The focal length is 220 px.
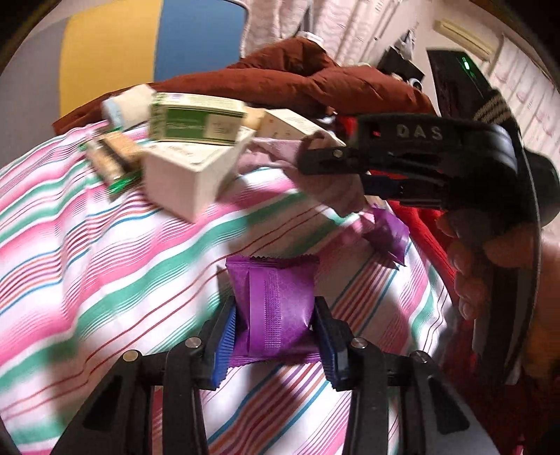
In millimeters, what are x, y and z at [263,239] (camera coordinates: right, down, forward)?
(-10, -3, 170)

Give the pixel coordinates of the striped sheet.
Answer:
(104, 263)

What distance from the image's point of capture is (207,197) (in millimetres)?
153

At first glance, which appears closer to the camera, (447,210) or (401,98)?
(447,210)

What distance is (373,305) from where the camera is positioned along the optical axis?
0.530ft

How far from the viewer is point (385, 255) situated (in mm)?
203

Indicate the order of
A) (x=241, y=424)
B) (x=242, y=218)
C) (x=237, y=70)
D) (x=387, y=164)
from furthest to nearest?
(x=237, y=70), (x=242, y=218), (x=387, y=164), (x=241, y=424)

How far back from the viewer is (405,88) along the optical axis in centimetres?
27.5

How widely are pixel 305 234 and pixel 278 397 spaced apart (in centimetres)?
13.4

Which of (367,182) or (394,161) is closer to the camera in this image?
(394,161)

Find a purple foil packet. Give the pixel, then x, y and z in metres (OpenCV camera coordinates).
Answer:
[273, 280], at (-0.001, 0.017, 0.102)

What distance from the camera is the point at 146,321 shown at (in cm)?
10.4

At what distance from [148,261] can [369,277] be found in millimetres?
179

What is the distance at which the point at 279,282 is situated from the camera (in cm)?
10.2

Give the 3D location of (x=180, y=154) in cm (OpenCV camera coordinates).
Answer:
(-6.0, -5.7, 11.9)

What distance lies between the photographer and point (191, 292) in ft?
0.41

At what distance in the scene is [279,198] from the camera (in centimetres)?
21.0

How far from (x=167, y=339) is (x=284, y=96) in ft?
1.22
